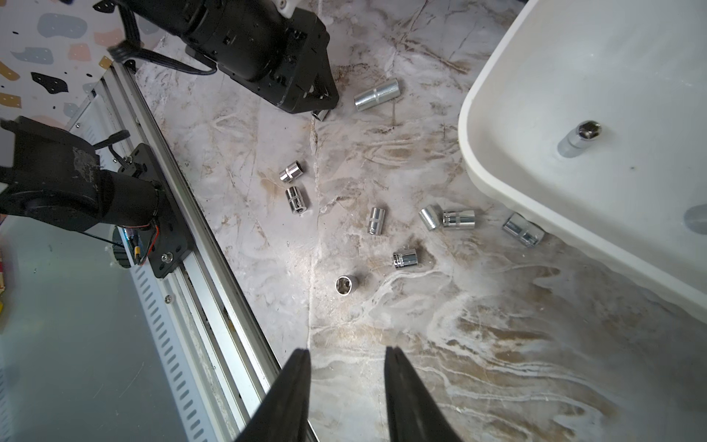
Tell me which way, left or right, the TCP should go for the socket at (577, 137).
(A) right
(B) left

(A) right

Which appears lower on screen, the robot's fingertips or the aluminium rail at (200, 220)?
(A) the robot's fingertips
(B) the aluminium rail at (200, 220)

(A) the robot's fingertips

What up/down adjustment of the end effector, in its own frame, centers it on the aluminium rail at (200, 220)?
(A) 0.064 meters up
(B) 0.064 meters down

(B) 0.064 meters down

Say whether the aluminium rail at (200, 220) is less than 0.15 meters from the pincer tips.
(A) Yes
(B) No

(B) No

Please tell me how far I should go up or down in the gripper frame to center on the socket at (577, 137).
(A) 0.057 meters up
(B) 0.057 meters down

(A) 0.057 meters up

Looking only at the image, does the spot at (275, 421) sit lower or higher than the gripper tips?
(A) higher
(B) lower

(B) lower

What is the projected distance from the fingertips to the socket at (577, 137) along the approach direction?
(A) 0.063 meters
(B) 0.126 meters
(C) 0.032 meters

(B) 0.126 meters

